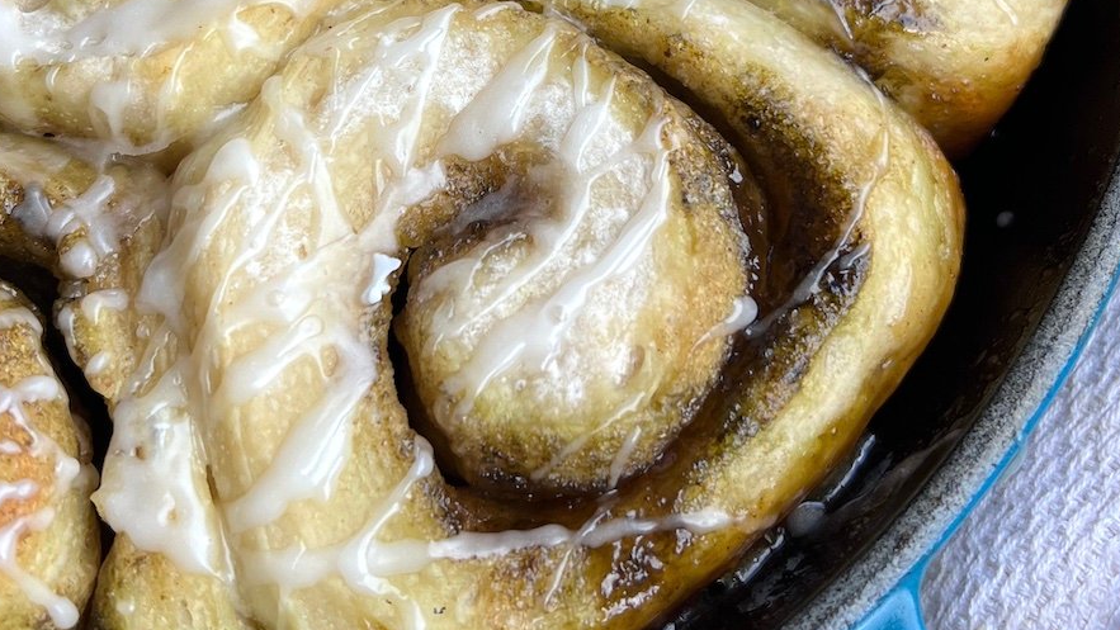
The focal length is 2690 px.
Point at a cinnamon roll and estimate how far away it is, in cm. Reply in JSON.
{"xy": [533, 322], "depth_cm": 35.4}
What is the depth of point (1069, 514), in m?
0.403
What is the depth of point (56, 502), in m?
0.352
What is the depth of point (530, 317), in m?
0.355
